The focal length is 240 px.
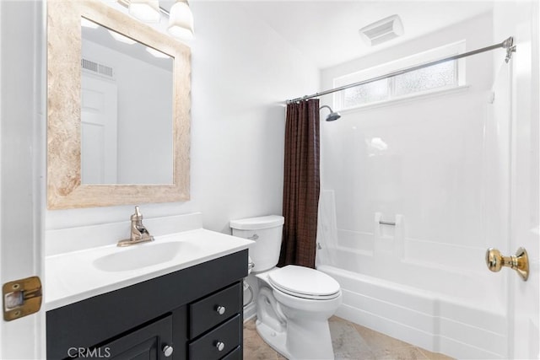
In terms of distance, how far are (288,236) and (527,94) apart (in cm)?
172

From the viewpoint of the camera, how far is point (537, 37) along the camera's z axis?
0.52m

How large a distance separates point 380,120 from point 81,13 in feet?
7.67

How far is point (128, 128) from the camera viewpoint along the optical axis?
1223mm

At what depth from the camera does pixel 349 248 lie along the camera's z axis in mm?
2545

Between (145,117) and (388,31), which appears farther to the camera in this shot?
(388,31)

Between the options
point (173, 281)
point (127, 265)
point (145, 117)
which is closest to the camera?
point (173, 281)

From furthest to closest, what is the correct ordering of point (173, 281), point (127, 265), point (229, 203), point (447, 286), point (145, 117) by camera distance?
point (447, 286), point (229, 203), point (145, 117), point (127, 265), point (173, 281)

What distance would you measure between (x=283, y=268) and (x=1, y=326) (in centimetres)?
155

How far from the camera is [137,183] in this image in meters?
1.23

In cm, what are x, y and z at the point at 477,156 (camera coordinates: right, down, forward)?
(168, -19, 196)

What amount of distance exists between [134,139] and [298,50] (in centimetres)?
183

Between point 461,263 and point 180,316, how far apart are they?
2224 millimetres

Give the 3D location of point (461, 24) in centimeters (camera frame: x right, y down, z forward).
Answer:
(157, -128, 199)

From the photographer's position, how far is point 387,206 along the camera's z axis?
7.71ft

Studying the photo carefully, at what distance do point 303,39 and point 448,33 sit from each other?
3.99 ft

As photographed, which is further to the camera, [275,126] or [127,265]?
[275,126]

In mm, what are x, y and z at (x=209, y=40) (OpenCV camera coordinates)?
(-391, -907, 1571)

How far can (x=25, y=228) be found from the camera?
13.0 inches

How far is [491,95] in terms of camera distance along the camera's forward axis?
1.81 m

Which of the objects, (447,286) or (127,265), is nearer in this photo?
(127,265)

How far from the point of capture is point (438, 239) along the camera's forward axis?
2115mm

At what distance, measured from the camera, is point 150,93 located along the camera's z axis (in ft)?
4.25
